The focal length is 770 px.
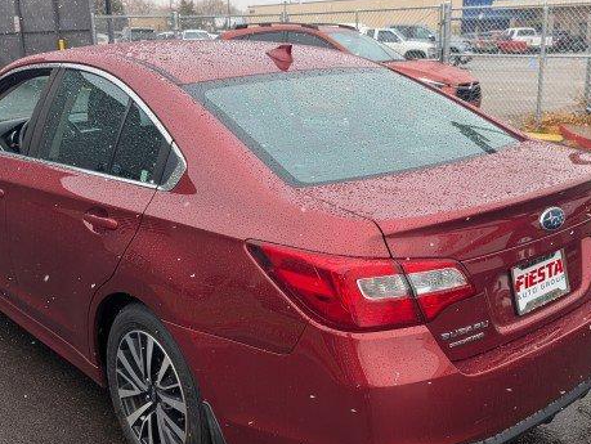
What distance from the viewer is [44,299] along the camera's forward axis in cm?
358

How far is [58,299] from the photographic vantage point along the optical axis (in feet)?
11.3

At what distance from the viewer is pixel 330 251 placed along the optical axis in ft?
7.40

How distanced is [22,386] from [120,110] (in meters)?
1.62

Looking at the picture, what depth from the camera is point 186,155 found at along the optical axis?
277 cm

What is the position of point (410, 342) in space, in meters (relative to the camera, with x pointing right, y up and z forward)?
(0.34, -0.35, 2.25)

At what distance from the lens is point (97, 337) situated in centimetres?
325

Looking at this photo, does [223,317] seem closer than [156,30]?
Yes

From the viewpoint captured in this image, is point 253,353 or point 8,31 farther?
point 8,31

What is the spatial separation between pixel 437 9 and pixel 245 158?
1245 cm

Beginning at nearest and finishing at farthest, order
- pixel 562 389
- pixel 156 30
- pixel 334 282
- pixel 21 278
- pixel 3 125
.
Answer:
pixel 334 282
pixel 562 389
pixel 21 278
pixel 3 125
pixel 156 30

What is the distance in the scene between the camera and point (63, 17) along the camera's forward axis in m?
23.7

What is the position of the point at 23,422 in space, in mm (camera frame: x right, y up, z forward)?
(-1267, -937, 3530)

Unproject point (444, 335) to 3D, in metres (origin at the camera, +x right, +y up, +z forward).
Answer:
(0.45, -0.34, 2.30)

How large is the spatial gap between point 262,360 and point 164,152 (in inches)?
36.5

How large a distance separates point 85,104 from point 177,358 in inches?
52.5

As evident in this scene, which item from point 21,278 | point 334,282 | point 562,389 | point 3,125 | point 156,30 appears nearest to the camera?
point 334,282

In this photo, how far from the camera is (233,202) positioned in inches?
99.9

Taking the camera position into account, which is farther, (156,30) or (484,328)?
(156,30)

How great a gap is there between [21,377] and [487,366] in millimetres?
2609

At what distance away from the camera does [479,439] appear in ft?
7.80

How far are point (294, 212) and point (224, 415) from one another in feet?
2.44

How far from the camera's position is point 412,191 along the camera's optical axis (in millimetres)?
2531
